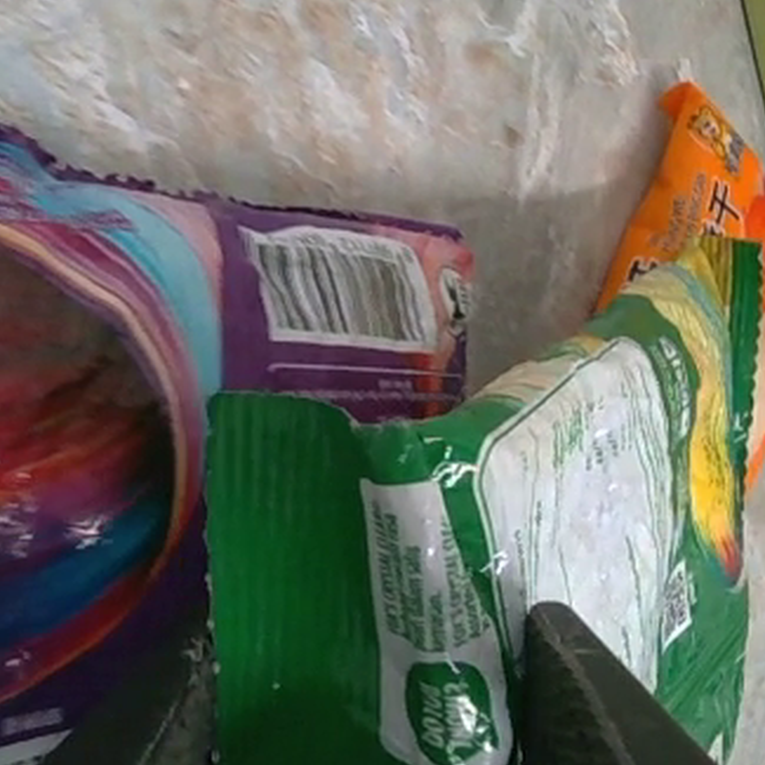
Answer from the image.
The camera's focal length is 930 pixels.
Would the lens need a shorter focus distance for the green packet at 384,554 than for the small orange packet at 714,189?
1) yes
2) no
1
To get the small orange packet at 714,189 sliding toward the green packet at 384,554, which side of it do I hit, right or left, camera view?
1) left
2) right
2
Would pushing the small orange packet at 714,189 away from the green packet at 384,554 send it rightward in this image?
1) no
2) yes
2
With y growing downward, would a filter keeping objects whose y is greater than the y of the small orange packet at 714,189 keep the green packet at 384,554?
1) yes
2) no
1
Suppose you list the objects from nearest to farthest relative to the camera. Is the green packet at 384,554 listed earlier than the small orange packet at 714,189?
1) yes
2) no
1
